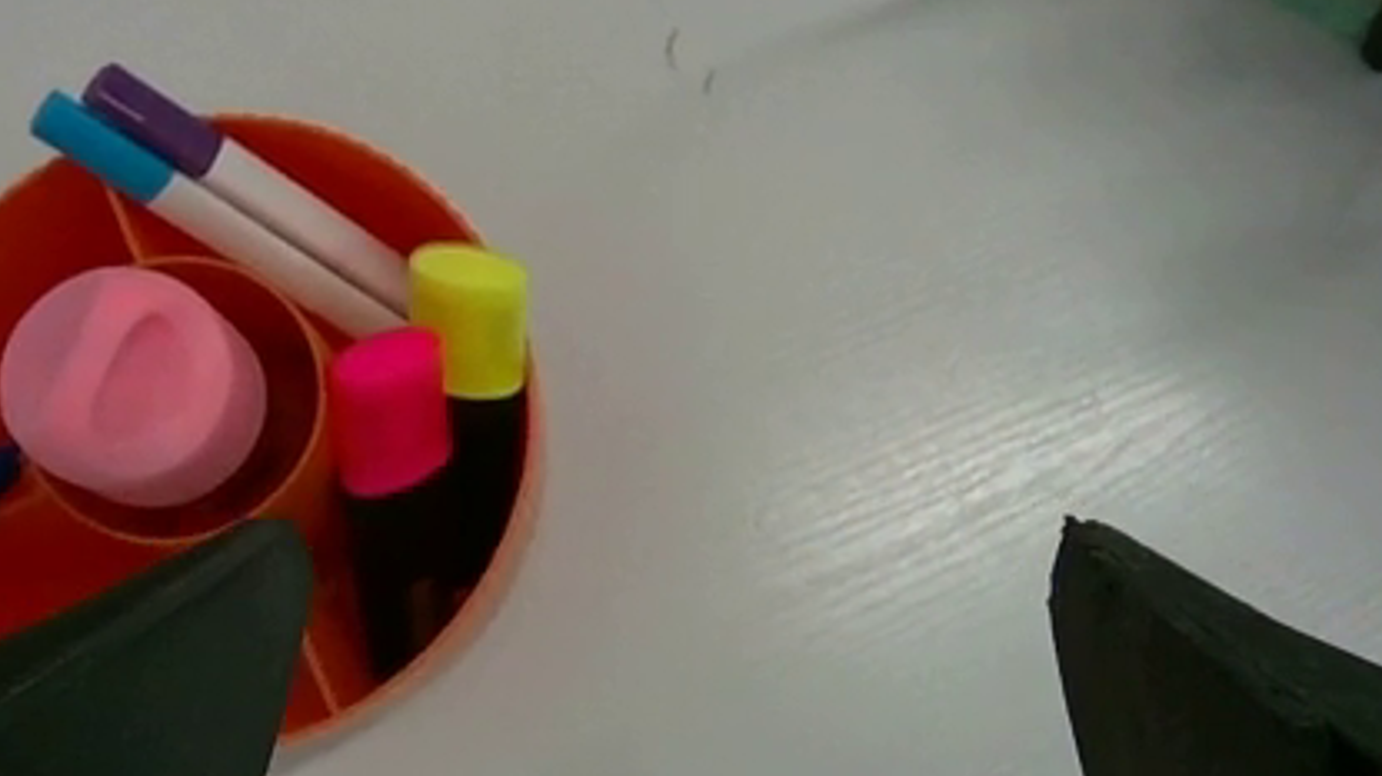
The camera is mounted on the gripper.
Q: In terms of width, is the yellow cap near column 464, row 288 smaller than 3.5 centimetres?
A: Yes.
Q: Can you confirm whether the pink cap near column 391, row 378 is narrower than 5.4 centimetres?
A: Yes.
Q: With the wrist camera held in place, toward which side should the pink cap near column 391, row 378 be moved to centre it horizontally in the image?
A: Right.
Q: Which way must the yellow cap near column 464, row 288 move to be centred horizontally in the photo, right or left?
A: Right.
